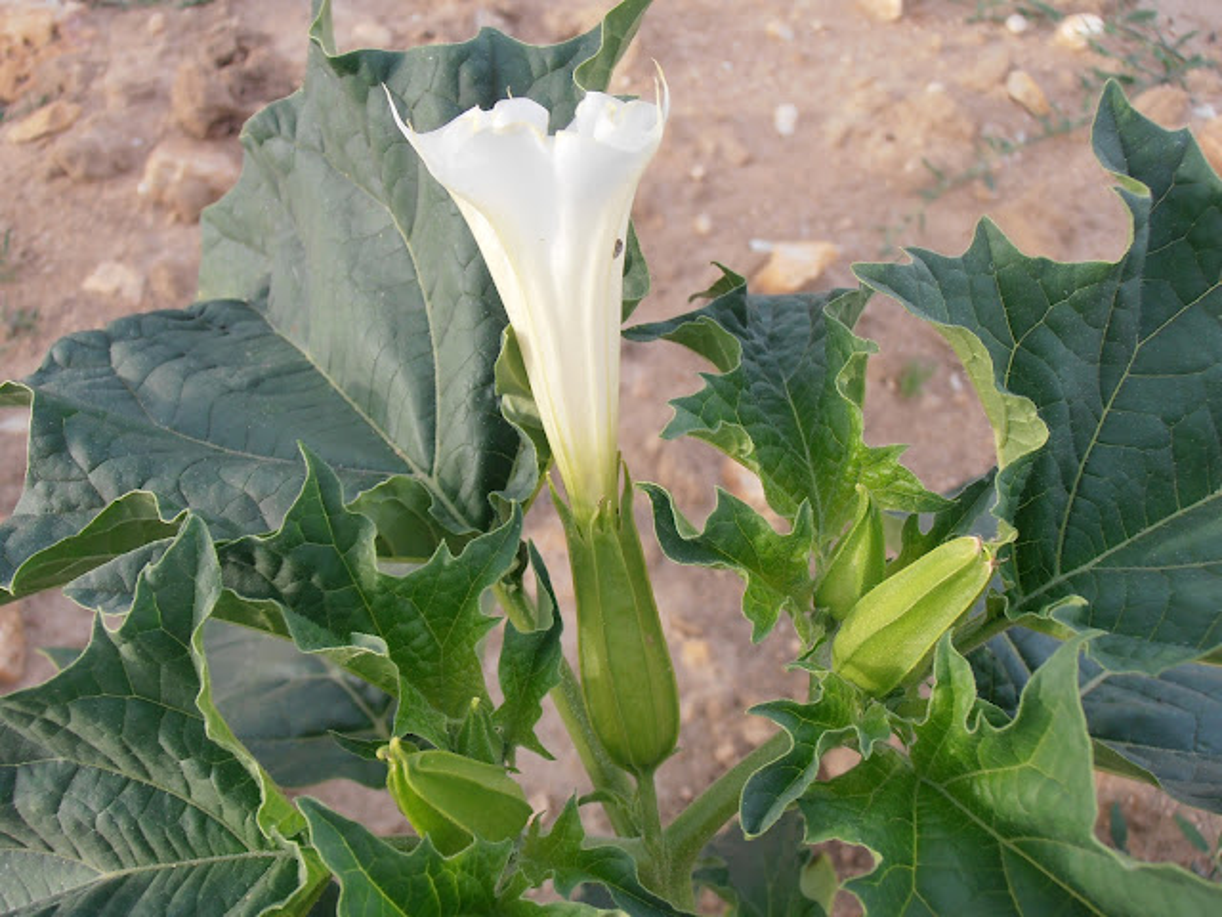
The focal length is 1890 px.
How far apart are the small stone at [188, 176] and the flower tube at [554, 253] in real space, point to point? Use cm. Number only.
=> 24.1
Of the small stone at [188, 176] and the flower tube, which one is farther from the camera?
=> small stone
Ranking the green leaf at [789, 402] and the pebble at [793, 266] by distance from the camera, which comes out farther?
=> pebble
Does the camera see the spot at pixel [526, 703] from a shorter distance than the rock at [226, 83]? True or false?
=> True.
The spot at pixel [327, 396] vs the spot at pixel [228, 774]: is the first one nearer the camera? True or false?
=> False.
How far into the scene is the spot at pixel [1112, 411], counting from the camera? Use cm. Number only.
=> 22.2
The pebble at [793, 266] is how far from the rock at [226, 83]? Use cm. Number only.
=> 14.7
